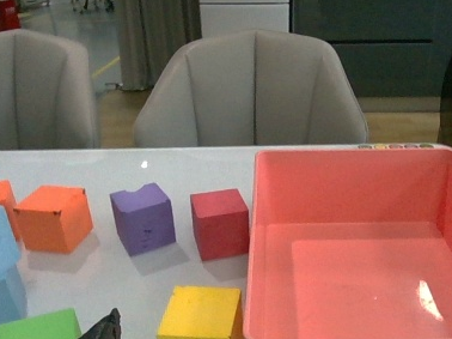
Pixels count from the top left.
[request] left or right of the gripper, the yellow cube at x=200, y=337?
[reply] Left.
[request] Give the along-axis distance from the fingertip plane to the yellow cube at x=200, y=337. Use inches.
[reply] 7.9 inches.
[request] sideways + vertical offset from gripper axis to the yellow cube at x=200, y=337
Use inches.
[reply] Left 2.2 inches / down 8.0 inches.
